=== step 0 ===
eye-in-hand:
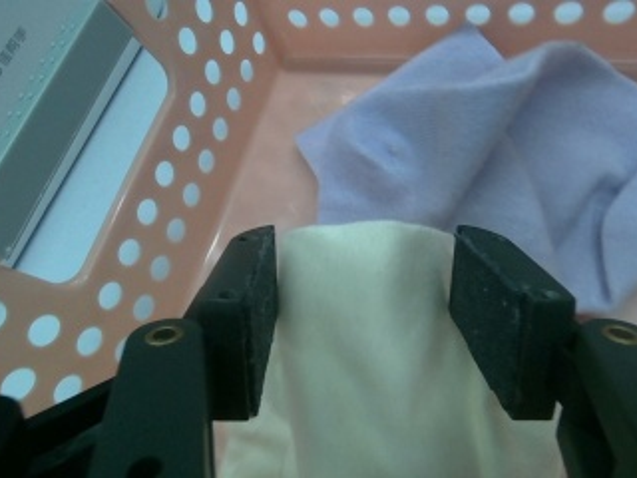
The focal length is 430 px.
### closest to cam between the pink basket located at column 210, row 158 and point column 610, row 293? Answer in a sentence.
Pretty sure it's point column 610, row 293.

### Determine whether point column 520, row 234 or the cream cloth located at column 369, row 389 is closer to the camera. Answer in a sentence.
The cream cloth located at column 369, row 389 is closer.

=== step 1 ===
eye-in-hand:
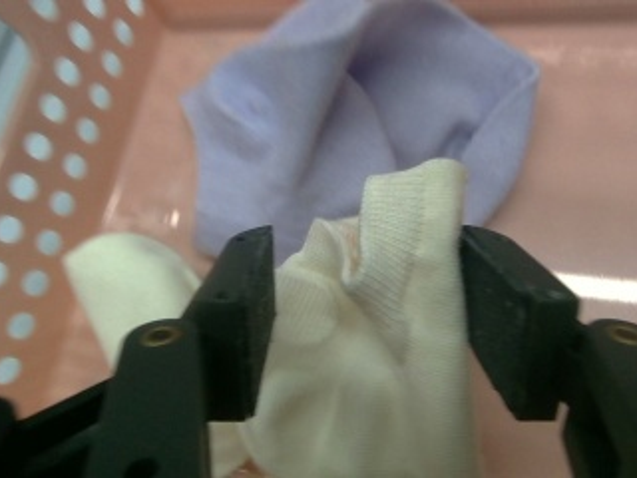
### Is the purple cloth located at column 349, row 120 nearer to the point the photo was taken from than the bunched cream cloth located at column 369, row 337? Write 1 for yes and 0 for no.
0

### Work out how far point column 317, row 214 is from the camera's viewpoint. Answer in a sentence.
The camera is 13.6 centimeters from point column 317, row 214.

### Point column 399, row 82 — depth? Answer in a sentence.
The depth is 13.5 centimeters.

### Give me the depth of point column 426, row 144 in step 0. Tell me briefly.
About 12.4 centimeters from the camera.

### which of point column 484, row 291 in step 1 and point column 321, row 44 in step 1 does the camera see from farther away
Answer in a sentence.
That would be point column 321, row 44 in step 1.

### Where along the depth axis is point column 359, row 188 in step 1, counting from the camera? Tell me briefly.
Maybe 13.2 centimeters.

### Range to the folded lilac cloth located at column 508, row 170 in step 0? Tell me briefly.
Approximately 12.6 centimeters.

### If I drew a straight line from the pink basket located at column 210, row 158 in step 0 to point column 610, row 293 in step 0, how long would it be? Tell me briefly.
Straight line: 14.2 centimeters.

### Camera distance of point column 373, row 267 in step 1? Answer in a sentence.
The depth is 9.6 centimeters.

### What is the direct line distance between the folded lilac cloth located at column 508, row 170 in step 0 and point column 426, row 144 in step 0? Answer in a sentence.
That's roughly 2.6 centimeters.

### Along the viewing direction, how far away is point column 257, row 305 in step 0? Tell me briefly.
Around 8.1 centimeters.

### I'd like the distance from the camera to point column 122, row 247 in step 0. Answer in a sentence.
It's 14.0 centimeters away.

